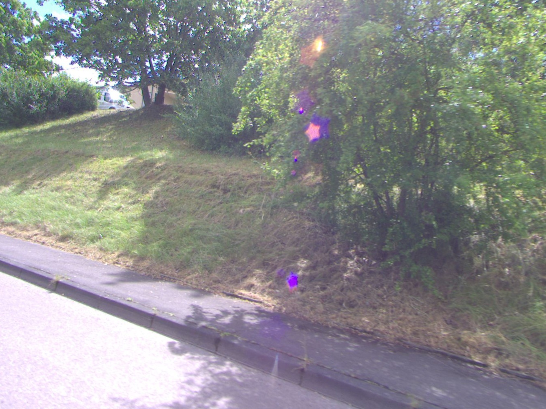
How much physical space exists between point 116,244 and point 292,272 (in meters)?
3.89

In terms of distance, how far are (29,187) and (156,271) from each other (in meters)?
7.84

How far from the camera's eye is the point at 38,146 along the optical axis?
16320 millimetres

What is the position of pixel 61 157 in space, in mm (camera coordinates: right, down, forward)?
(-7504, -1606, 14637)

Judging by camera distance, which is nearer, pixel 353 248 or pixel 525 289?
pixel 525 289

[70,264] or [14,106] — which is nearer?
[70,264]

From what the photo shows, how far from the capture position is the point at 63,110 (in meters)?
29.0

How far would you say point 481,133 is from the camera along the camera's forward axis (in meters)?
4.44

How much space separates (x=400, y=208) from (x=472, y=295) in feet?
6.85

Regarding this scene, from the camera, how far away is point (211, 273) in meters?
6.88

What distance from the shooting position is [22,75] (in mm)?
25869

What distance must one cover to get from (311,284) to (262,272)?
0.90 metres

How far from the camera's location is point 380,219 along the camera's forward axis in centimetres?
724

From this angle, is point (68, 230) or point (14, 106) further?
point (14, 106)

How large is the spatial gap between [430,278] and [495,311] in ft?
2.88

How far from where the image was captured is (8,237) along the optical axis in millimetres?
9585

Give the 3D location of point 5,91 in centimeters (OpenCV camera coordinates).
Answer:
(-1620, -656, 2519)

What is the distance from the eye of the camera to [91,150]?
14775 millimetres

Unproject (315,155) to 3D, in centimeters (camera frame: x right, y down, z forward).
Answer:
(63, -70, 597)

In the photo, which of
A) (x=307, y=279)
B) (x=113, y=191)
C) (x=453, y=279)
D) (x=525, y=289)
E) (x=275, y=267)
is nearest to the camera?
(x=525, y=289)

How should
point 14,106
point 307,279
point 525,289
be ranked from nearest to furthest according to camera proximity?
point 525,289, point 307,279, point 14,106

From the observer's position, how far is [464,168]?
17.0 feet

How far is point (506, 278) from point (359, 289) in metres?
2.03
